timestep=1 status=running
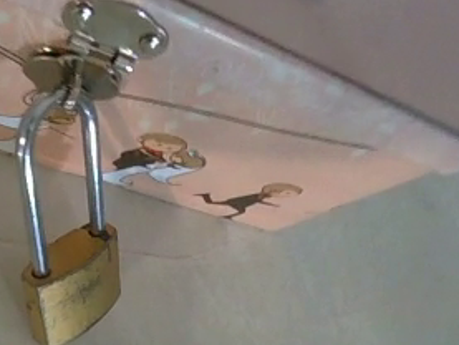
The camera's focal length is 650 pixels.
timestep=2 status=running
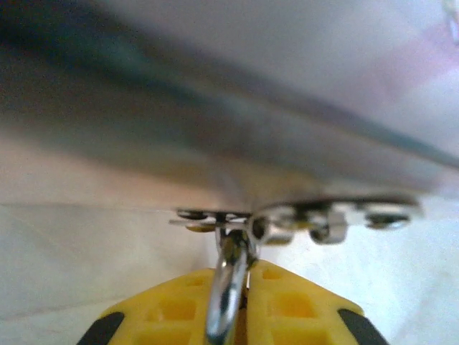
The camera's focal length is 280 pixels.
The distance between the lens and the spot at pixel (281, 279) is 7.7 cm.
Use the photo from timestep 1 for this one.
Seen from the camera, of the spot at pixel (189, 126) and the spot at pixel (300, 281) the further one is the spot at pixel (300, 281).
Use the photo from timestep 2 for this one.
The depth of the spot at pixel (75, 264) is 8.1 cm.
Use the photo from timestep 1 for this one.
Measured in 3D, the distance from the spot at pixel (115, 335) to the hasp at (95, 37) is 9.7 cm.
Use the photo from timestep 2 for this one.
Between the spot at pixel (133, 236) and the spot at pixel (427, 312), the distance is 21.4 cm.
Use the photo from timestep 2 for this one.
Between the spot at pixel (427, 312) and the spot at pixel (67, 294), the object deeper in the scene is the spot at pixel (427, 312).
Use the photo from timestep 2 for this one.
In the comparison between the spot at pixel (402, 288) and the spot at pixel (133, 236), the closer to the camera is the spot at pixel (133, 236).
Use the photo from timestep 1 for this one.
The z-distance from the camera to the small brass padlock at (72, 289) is 16.5 cm.
